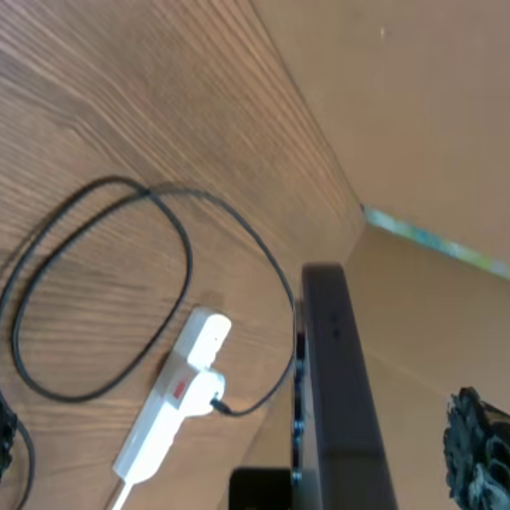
The TCP must translate sideways to align with the white adapter, by 0.048 m to the left.
The remaining forward travel before the fingers are even with the white adapter is 0.288 m.
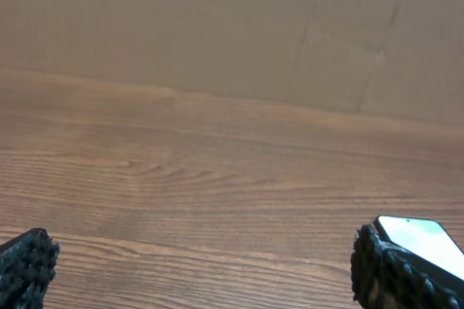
The TCP must translate sideways to align with the phone, by 0.230 m to the right.
The remaining forward travel before the fingers are even with the phone is 0.186 m.
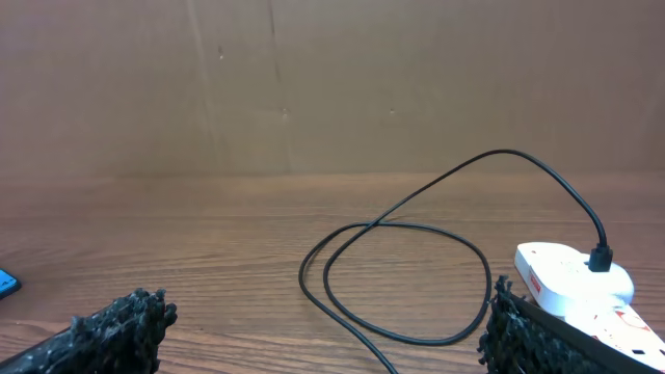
The TCP must translate sideways to align with the white adapter, by 0.202 m to the right.
The remaining forward travel before the fingers are even with the white adapter is 0.134 m.
